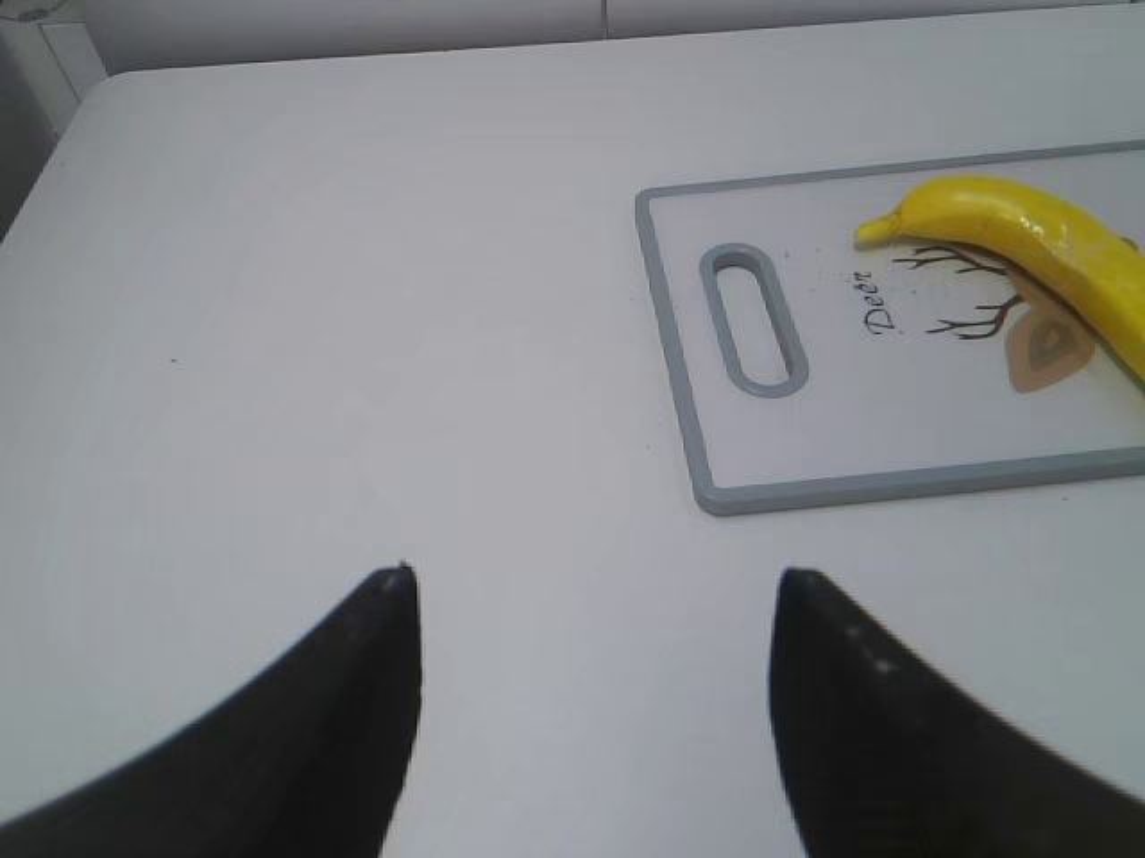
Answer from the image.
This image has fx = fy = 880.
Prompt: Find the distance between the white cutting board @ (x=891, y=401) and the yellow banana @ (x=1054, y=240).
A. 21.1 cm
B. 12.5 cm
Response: B.

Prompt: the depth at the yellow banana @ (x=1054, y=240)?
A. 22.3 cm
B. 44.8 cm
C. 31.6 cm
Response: B.

